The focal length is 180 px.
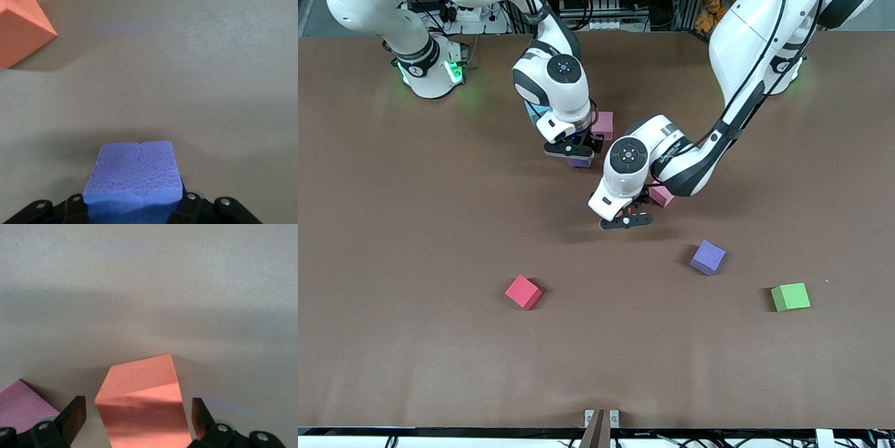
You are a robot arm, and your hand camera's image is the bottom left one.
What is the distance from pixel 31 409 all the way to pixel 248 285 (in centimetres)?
23.9

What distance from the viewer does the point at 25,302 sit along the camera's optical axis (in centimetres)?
16.6

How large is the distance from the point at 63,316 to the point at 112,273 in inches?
2.42

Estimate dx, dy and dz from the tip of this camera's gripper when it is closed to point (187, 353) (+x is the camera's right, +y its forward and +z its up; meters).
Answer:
(0.047, 0.015, 0.046)

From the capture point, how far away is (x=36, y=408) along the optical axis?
18.2cm

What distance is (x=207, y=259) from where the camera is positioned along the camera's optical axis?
0.156 metres

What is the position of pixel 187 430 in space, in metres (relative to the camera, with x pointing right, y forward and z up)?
(0.027, 0.134, -0.069)

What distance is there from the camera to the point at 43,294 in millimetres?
164

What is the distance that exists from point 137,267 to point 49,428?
13.4cm

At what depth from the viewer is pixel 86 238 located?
0.497 ft

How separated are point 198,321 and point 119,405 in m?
0.102

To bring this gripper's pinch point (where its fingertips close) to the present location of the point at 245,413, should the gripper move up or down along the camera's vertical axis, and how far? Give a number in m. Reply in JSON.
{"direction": "down", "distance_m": 0.021}

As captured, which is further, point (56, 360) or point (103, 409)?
point (56, 360)

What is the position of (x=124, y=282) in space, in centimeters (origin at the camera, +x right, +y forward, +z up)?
(-2.4, 16.1, 4.9)

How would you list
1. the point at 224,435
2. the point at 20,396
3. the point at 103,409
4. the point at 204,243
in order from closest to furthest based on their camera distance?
the point at 224,435, the point at 103,409, the point at 204,243, the point at 20,396

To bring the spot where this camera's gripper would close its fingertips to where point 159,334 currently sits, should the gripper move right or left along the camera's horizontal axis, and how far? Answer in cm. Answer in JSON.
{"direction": "right", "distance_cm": 1.9}

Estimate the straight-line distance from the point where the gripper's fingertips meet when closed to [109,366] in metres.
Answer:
0.049

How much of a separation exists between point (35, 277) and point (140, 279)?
9.4cm

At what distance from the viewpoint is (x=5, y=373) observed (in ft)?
0.610

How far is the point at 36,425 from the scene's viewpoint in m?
0.104

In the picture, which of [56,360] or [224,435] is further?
[56,360]

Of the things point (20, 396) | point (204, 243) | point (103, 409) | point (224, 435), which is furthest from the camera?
point (20, 396)

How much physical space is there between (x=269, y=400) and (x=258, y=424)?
0.031 metres

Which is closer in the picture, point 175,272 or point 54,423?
point 54,423

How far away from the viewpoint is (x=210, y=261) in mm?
156

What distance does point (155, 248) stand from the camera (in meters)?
0.153

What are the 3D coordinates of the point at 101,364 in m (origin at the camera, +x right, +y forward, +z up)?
(-0.050, 0.183, -0.027)
